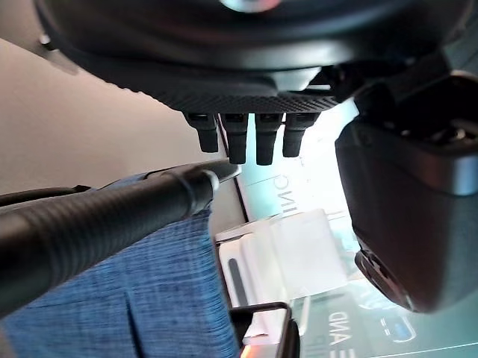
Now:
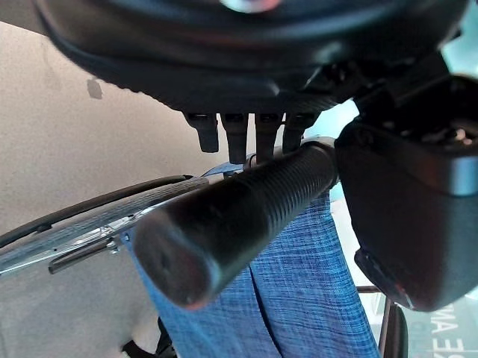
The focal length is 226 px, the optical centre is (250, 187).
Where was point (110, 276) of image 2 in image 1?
out of view
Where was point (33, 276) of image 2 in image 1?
out of view
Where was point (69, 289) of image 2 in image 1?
out of view
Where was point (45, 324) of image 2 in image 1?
out of view
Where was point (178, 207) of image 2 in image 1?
on the gripper
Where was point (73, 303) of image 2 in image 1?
out of view
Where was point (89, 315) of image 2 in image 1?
out of view
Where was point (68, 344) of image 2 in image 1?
out of view
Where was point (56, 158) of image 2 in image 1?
out of view
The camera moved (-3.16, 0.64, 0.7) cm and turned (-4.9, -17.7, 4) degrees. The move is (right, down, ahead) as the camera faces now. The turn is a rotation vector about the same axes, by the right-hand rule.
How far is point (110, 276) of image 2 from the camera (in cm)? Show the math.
Match in image 1: out of view, so can't triangulate
Depth by eye ~ 65.9 cm
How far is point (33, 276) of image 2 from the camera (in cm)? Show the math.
Match in image 1: out of view, so can't triangulate
Depth by eye ~ 53.2 cm
